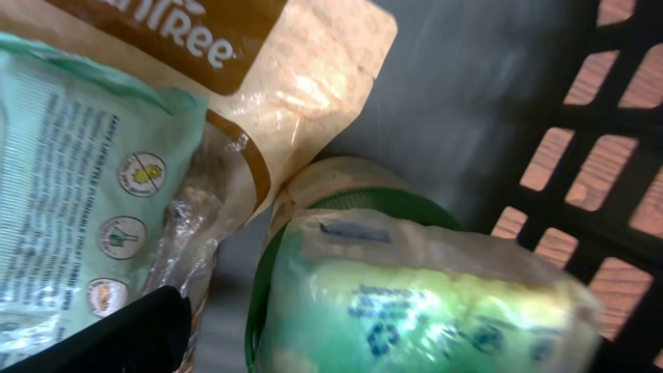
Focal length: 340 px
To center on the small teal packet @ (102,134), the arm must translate left.
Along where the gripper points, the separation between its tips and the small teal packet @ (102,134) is 1.8 centimeters.
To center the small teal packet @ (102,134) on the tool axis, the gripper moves 6.3 centimeters left and 4.5 centimeters up.
